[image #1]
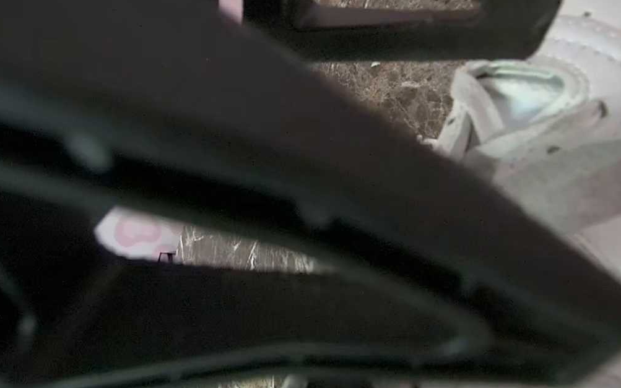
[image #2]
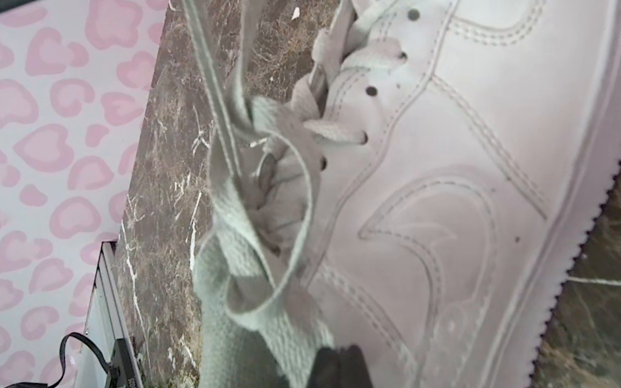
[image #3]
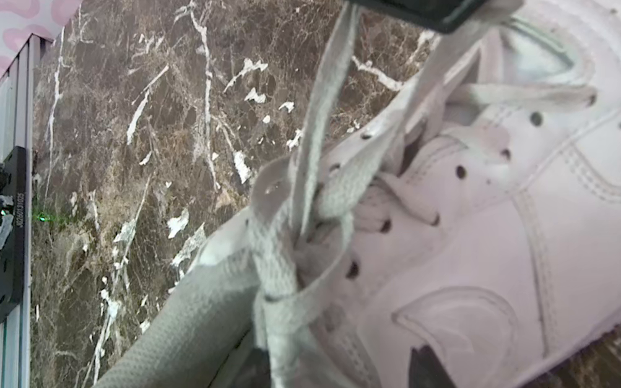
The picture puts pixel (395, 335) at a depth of 4 in.
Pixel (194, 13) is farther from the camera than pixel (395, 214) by 10 in.
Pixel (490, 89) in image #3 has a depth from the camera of 4 in.
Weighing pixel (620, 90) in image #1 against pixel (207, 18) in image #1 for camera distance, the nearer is pixel (207, 18) in image #1.
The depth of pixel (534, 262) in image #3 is 5 in.
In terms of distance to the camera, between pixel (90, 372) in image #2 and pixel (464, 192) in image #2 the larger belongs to pixel (90, 372) in image #2.
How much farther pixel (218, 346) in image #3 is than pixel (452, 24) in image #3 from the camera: 3 in.
